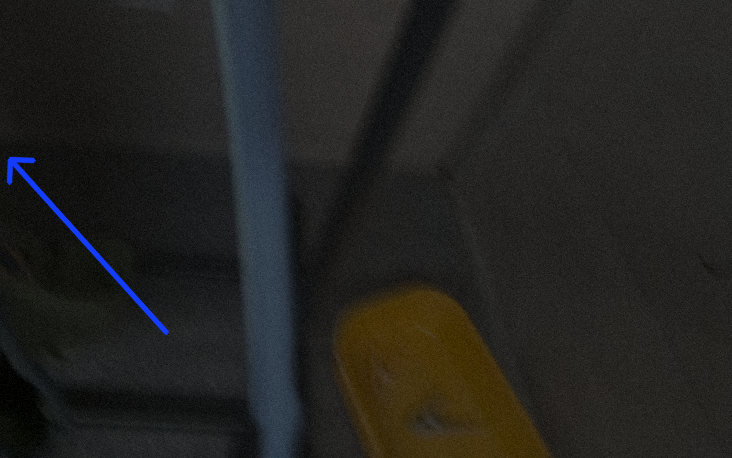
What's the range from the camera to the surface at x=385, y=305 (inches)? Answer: 23.7 inches.
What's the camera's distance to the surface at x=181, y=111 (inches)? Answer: 26.1 inches.
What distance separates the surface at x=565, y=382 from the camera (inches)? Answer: 25.4 inches.
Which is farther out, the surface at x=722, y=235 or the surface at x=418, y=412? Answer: The surface at x=418, y=412.
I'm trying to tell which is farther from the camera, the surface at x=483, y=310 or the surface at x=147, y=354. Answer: The surface at x=483, y=310.
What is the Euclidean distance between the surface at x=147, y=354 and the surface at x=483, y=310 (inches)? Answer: 18.1 inches.
